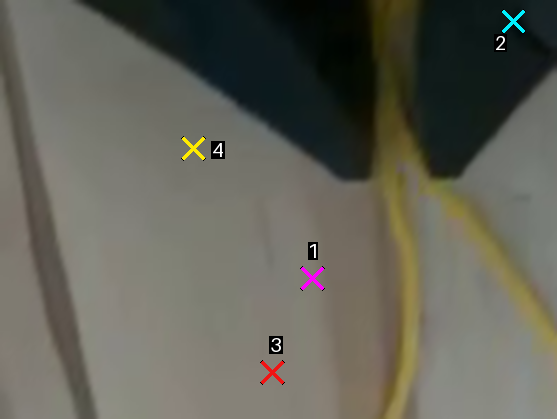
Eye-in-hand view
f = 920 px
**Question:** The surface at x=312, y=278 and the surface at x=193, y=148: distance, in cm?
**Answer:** about 2.0cm

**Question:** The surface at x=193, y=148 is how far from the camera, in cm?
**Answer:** about 10.8cm

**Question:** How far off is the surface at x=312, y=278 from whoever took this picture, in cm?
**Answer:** about 11.1cm

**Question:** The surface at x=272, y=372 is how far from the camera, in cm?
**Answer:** about 11.6cm

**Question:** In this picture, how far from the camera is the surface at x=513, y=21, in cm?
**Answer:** about 6.8cm

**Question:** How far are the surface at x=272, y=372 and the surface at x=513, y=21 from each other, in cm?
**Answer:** about 6.1cm

